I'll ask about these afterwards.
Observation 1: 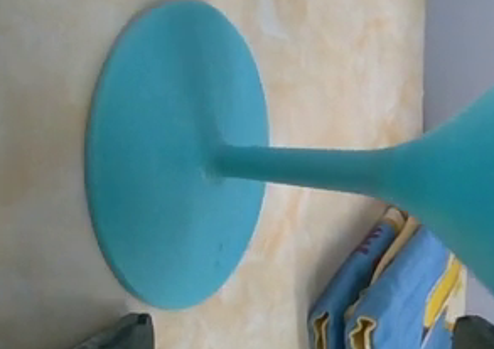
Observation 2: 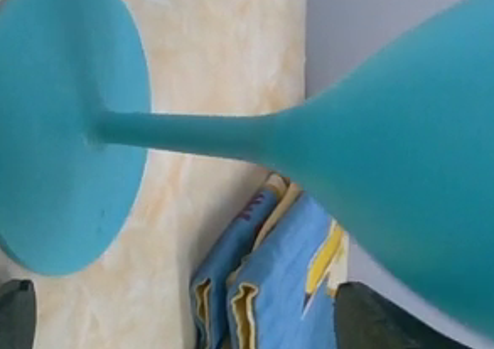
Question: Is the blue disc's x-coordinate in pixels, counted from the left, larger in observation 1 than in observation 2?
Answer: yes

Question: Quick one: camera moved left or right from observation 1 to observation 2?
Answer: right

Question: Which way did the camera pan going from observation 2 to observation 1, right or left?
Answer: left

